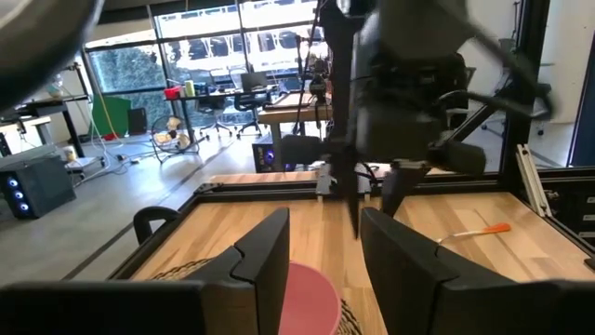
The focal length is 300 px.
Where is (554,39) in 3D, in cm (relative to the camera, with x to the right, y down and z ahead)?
(295.0, -151.2, 344.6)

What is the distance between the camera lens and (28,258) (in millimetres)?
2199

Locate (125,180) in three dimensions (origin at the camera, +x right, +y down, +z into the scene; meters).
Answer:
(-2.094, 0.117, 3.605)

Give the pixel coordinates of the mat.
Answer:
(349,322)

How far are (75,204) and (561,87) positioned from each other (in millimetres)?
5523

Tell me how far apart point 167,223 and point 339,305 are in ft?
1.562

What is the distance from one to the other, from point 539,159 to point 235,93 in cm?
368.3

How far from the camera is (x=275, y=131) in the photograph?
207.8cm

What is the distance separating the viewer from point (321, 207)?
0.692m

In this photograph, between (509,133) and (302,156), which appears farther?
(509,133)

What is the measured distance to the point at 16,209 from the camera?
280.8 centimetres

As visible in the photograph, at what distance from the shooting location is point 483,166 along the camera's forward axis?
286 millimetres

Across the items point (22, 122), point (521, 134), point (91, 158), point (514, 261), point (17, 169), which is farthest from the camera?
point (91, 158)

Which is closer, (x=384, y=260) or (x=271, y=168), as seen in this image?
(x=384, y=260)

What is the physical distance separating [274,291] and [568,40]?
15.320 feet

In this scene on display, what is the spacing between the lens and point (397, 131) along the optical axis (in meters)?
0.235

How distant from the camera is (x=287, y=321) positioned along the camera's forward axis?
0.382 m

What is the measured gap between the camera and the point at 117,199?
10.107 ft
